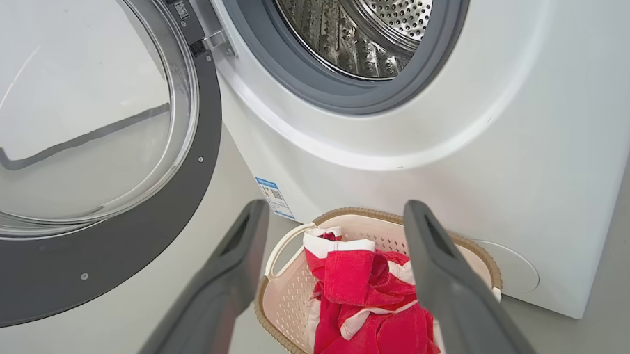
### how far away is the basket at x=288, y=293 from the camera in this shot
Approximately 533 mm.

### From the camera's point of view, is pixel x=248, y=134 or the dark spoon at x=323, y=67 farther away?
I'd need a view that shows the dark spoon, and this one doesn't.

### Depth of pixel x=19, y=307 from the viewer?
I'd say 302 mm.

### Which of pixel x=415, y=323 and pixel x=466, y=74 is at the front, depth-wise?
Pixel x=466, y=74 is in front.

